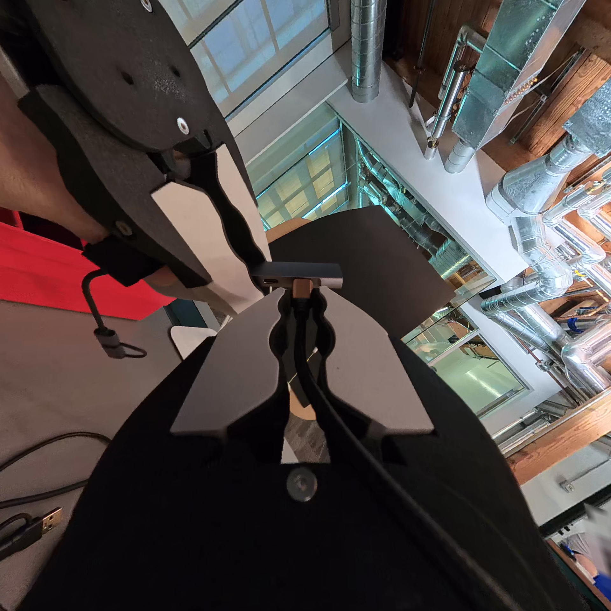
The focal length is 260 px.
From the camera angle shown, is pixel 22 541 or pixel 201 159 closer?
pixel 201 159

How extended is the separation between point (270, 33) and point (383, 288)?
3.474 meters

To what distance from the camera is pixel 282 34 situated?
2.659 metres

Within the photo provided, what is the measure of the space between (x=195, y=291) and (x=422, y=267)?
555mm

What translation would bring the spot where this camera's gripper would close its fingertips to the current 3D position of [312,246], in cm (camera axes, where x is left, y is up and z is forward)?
(-1.4, 10.9, 35.9)

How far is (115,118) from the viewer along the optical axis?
0.261ft

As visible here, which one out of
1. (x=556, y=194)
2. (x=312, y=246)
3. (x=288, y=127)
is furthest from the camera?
(x=288, y=127)

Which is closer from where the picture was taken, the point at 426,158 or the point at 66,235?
the point at 66,235

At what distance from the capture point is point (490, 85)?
1.771 m

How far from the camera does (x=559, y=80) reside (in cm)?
198.4

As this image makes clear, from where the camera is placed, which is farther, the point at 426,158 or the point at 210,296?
the point at 426,158

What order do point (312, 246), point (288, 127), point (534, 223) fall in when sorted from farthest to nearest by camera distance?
point (288, 127) > point (534, 223) > point (312, 246)

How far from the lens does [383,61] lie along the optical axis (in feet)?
9.965

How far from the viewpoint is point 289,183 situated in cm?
458.6

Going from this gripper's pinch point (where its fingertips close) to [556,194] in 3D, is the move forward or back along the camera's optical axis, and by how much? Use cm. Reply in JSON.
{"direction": "forward", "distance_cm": 191.4}

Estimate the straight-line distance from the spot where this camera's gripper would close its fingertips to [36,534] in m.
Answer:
0.261

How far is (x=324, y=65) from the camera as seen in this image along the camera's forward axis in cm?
304.0

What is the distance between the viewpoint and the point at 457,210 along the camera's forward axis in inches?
103.73

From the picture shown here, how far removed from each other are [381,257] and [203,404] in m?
0.523

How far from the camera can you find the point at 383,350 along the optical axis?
89mm

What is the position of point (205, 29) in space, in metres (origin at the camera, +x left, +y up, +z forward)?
(0.895, 2.457, 2.284)

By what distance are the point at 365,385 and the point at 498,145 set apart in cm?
364.8

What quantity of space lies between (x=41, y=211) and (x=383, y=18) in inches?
135.64

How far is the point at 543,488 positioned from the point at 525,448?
7.945 ft

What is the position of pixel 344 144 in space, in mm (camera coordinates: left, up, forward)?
(-680, 2834, 4507)

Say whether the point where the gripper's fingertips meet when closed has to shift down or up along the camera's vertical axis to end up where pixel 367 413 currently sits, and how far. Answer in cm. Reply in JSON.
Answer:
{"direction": "down", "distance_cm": 3.5}

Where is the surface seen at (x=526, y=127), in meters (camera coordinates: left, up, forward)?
(-2.109, 1.699, 2.450)
